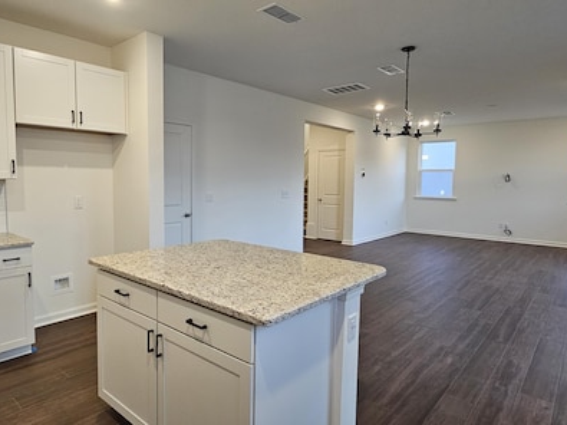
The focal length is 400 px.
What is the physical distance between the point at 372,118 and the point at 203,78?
4597 mm

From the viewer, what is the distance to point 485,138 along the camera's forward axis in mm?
9024

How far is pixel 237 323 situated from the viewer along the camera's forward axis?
1.47m

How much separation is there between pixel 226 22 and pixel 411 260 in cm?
495

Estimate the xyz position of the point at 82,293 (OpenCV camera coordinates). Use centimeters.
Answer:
(-197, 79, 370)

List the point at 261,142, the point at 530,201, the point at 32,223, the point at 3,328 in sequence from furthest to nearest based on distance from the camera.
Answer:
the point at 530,201
the point at 261,142
the point at 32,223
the point at 3,328

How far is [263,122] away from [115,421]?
4.30 meters

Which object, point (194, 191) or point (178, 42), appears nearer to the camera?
point (178, 42)

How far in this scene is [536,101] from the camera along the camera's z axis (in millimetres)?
6638

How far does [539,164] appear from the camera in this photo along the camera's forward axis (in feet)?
28.1

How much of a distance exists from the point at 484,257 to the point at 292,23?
18.3ft

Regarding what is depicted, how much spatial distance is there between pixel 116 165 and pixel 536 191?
8.24m

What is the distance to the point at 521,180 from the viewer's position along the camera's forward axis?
8752 mm

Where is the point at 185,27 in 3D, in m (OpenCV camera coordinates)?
(-0.83, -1.55, 3.29)

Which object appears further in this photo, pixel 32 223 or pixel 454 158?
pixel 454 158

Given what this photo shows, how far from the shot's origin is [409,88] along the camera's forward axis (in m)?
5.58

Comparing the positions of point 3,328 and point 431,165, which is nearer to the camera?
point 3,328

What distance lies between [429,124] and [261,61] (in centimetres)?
574

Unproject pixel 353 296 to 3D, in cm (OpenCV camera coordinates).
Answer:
(31, 38, 188)

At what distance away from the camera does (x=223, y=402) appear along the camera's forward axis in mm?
1554

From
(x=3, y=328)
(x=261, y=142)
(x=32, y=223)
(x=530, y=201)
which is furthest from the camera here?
(x=530, y=201)

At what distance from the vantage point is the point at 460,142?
30.7 ft

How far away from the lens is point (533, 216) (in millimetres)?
8712
